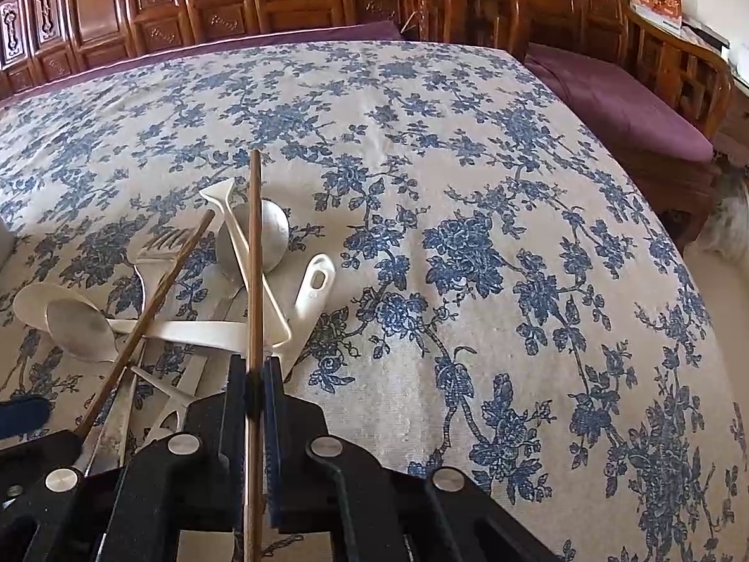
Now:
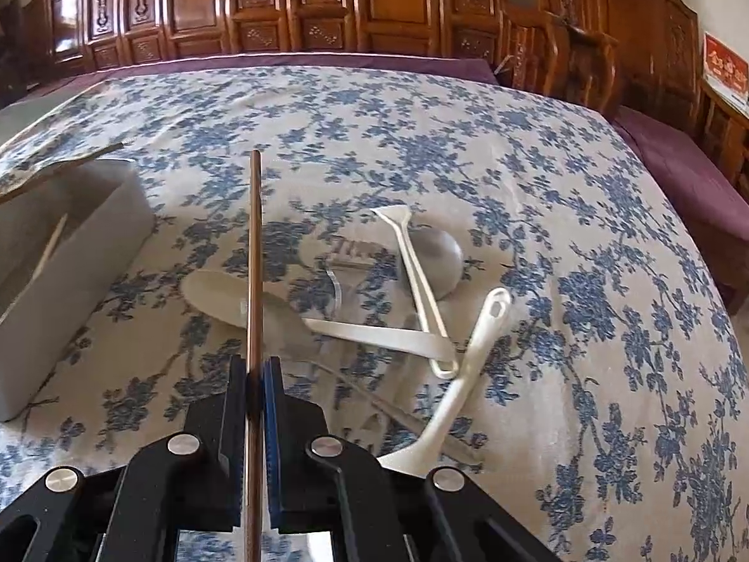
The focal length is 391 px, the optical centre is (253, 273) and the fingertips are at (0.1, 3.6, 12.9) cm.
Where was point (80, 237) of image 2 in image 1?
out of view
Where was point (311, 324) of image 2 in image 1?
[114, 325]
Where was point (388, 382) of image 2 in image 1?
[190, 376]
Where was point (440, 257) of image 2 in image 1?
[262, 231]
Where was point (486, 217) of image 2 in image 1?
[337, 176]
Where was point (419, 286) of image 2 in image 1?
[242, 265]
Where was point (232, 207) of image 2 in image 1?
[79, 216]
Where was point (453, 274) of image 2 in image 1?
[275, 247]
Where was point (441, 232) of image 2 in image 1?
[267, 203]
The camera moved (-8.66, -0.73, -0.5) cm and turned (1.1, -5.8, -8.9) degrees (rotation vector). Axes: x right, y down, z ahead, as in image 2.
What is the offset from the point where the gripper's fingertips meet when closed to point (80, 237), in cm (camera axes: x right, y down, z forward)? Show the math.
In image 1: out of view, so can't triangulate
Depth ≈ 22.8 cm
Right of the camera ≈ -10.9 cm
Down from the camera ≈ -2.2 cm
Offset = (right, down, depth) − fingertips = (-10.9, -2.2, 22.8) − (0.1, 3.6, 12.9) = (-11.0, -5.8, 9.9) cm
Between the fingers? no
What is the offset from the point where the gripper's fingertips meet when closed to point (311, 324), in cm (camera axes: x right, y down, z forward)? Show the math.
In image 1: (114, 325)
Lens distortion: small
With the camera's turn undone = (114, 325) rotated by (-1.1, 5.8, 8.9) degrees = (150, 312)
Shift in x = 150 − 311 = -161 px
Pixels from centre = 150 − 253 = -103 px
Depth = (focal length × move right − pixels from centre × move ahead) ÷ shift = (391 × (-8.66) − (-103) × (-0.5)) ÷ (-161) = (-3386.06 − 51.5) ÷ (-161) = -3437.56 ÷ (-161) = 21.4 cm
Right of the camera = (x − centre x) × depth ÷ focal length = (311 − 253) × 21.4 ÷ 391 = 3.2 cm
Down from the camera = (y − centre y) × depth ÷ focal length = (324 − 273) × 21.4 ÷ 391 = 2.8 cm
Offset = (right, down, depth) − fingertips = (3.2, 2.8, 21.4) − (0.1, 3.6, 12.9) = (3.1, -0.8, 8.5) cm
Between the fingers? no
